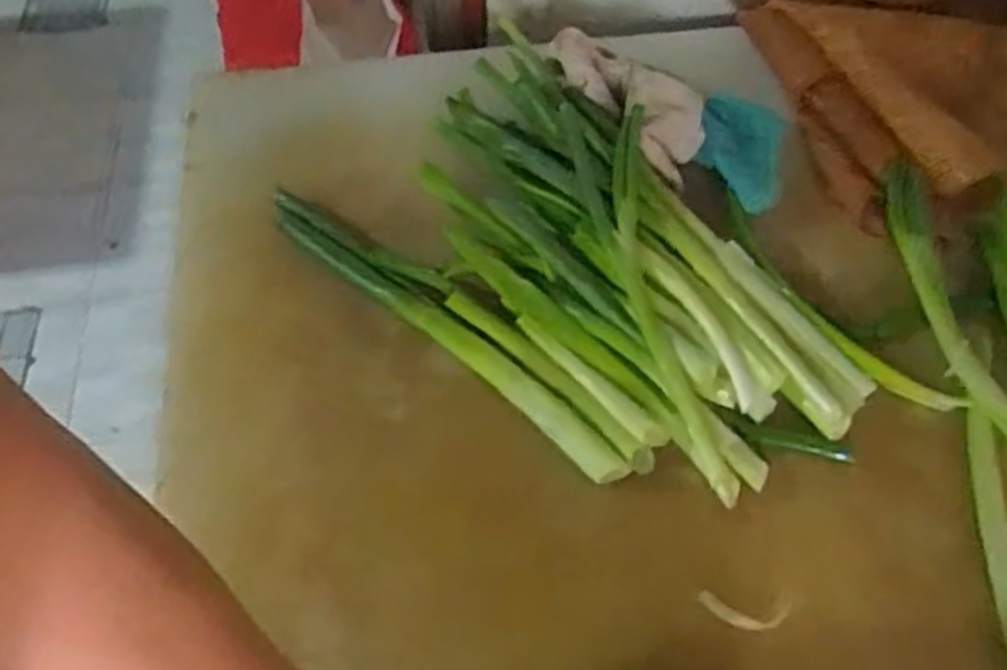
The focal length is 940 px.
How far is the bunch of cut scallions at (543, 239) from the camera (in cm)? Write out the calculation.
Edges: (440, 125), (837, 447)
True span ≈ 35.6 cm
Span in pixels = √((837 - 440)² + (447 - 125)²) = 511 px
Depth = focal length · true span / span in pixels = 940 · 35.6 / 511 = 65.5 cm
